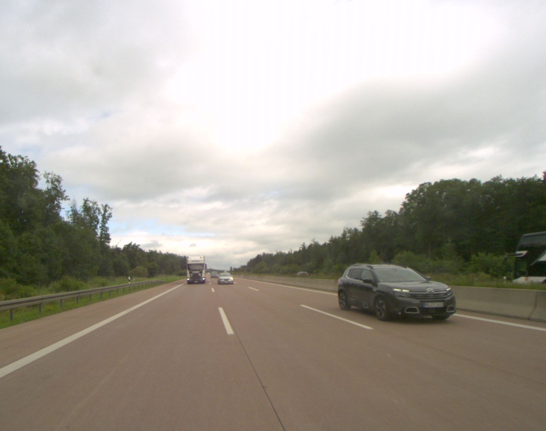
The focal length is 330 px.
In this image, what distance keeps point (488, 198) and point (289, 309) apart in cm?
9397

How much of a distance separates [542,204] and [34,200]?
102 meters

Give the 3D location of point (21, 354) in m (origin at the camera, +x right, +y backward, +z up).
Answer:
(-5.37, -5.77, -2.89)

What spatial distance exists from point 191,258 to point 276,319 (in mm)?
34749

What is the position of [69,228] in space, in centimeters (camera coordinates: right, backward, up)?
(-4055, -5969, -217)

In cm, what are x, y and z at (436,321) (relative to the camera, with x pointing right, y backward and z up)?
(469, -1055, -322)

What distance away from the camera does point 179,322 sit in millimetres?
10030

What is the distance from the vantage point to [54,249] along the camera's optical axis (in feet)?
166

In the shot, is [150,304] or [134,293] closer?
[150,304]

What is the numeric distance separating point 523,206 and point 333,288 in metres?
87.6

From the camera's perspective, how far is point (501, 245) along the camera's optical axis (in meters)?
89.2

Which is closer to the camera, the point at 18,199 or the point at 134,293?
the point at 134,293

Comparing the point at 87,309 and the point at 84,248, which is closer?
the point at 87,309

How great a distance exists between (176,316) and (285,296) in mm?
9733

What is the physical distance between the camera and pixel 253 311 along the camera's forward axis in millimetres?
13053

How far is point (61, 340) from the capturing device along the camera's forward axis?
286 inches

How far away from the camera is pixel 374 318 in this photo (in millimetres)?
11189

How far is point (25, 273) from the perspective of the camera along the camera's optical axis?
1663 inches

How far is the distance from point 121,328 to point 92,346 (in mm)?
2437

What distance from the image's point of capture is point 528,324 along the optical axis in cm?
1003

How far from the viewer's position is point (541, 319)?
32.2 ft

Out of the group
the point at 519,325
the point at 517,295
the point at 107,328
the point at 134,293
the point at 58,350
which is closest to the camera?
the point at 58,350

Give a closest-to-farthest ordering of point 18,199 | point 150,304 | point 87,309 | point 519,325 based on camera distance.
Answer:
point 519,325, point 87,309, point 150,304, point 18,199
